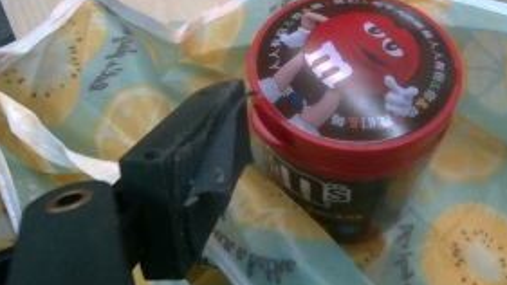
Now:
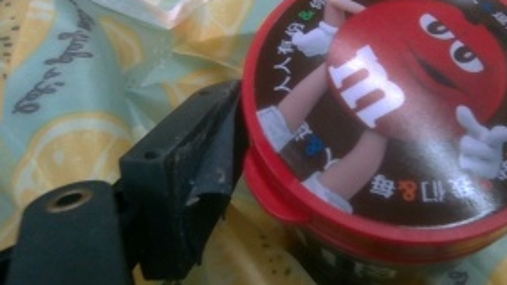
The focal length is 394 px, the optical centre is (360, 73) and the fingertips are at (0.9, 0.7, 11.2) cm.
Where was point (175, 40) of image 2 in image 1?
[182, 53]
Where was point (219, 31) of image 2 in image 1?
[217, 45]
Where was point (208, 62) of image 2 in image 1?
[208, 69]
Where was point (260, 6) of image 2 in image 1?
[251, 25]
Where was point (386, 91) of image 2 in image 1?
[341, 67]
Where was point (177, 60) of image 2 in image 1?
[184, 67]
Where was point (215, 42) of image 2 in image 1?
[214, 54]
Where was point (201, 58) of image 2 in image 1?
[202, 66]
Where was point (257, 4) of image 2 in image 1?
[248, 24]
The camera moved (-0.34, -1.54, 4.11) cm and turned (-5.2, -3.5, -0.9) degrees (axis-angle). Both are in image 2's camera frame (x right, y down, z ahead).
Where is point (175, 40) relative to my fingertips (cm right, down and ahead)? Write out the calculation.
Match in image 1: (182, 53)
Lens distortion: small
Corrected for the turn = (182, 53) rotated by (5.2, 3.5, 0.9) degrees = (209, 15)
Shift in x = 209 - 175 = 34 px
Pixels from centre = 209 - 360 = -151 px
Depth = (focal length · move right - pixels from centre · move ahead) / shift = (394 · (-0.34) - (-151) · 4.11) / 34 = (-133.96 - (-620.61)) / 34 = 486.65 / 34 = 14.3 cm
Right of the camera = (x - centre x) · depth / focal length = (175 - 360) · 14.3 / 394 = -6.7 cm
Down from the camera = (y - centre y) · depth / focal length = (40 - 73) · 14.3 / 394 = -1.2 cm
Offset = (right, down, depth) - fingertips = (-6.7, -1.2, 14.3) - (0.9, 0.7, 11.2) = (-7.6, -1.9, 3.1) cm
Would closing now pinch that exact spot? no
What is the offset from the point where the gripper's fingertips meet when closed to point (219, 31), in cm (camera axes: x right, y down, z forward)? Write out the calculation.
Match in image 1: (217, 45)
Lens distortion: small
Corrected for the turn = (217, 45) rotated by (5.2, 3.5, 0.9) degrees = (243, 8)
Shift in x = 243 - 219 = 24 px
Pixels from centre = 243 - 360 = -117 px
Depth = (focal length · move right - pixels from centre · move ahead) / shift = (394 · (-0.34) - (-117) · 4.11) / 24 = (-133.96 - (-480.87)) / 24 = 346.91 / 24 = 14.5 cm
Right of the camera = (x - centre x) · depth / focal length = (219 - 360) · 14.5 / 394 = -5.2 cm
Down from the camera = (y - centre y) · depth / focal length = (31 - 73) · 14.5 / 394 = -1.5 cm
Offset = (right, down, depth) - fingertips = (-5.2, -1.5, 14.5) - (0.9, 0.7, 11.2) = (-6.1, -2.2, 3.3) cm
Would closing now pinch that exact spot? no
